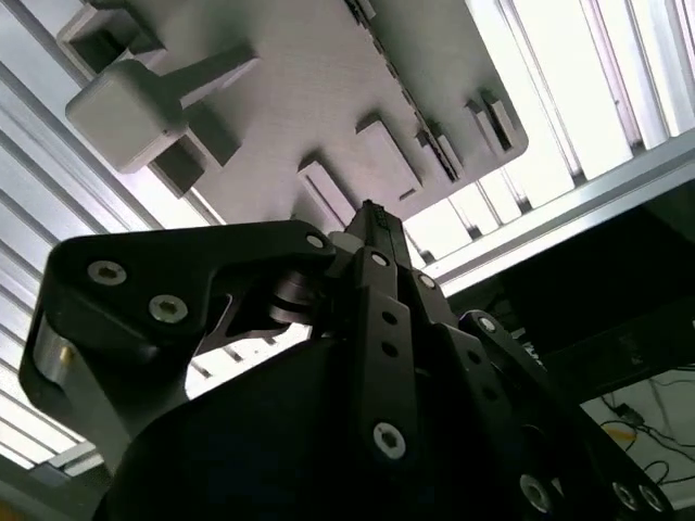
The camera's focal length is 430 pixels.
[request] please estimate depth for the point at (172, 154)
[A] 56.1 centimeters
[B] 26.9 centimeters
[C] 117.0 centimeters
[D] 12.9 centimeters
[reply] B
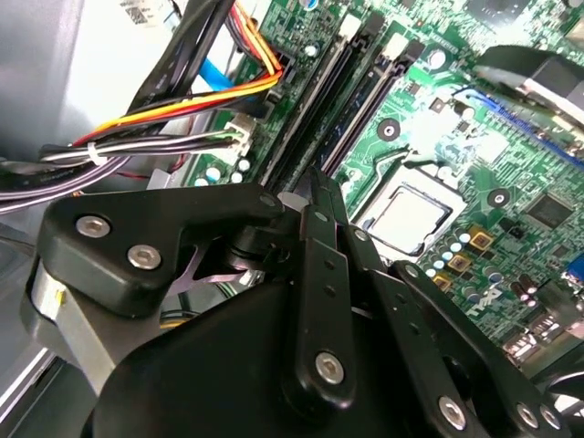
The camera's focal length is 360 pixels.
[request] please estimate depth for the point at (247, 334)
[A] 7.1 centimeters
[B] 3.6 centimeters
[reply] A
